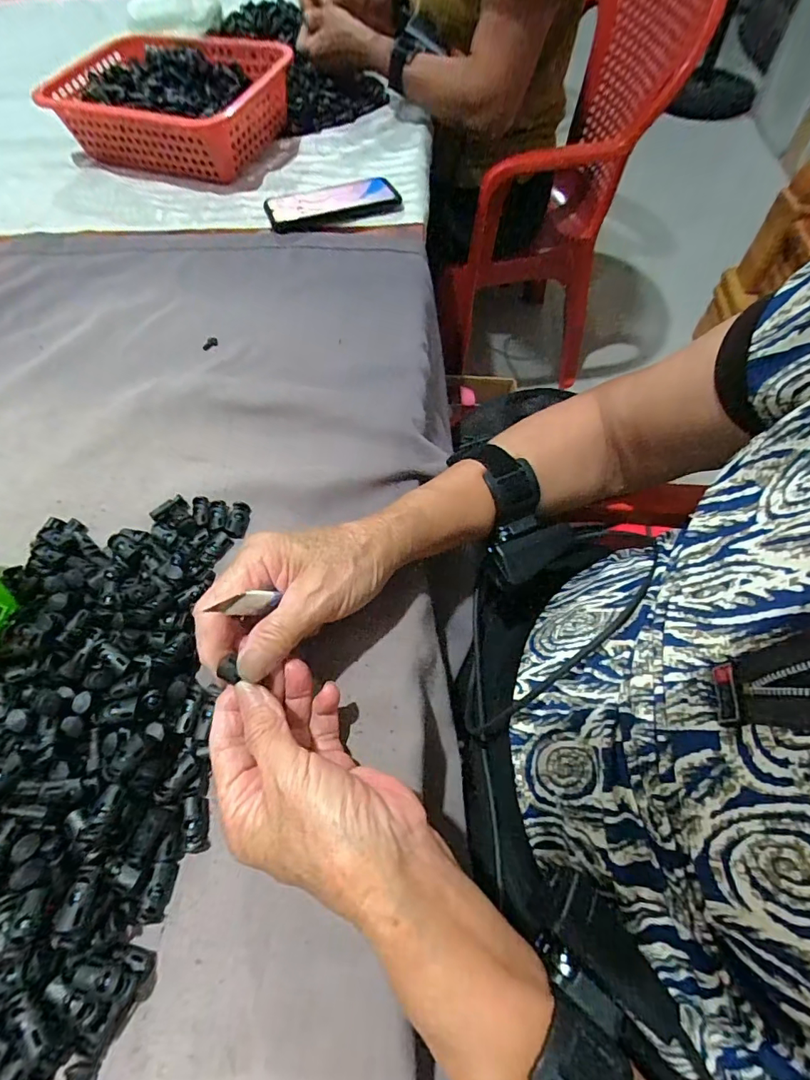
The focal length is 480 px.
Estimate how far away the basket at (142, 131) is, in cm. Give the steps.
Opposite edges: (33, 90), (286, 118)
Real size ≈ 35.9 cm
Size in the image = √((286 - 33)² + (118 - 90)²) = 255 px
Distance from the camera = focal length × real size / size in the image = 480 × 35.9 / 255 = 67.6 cm
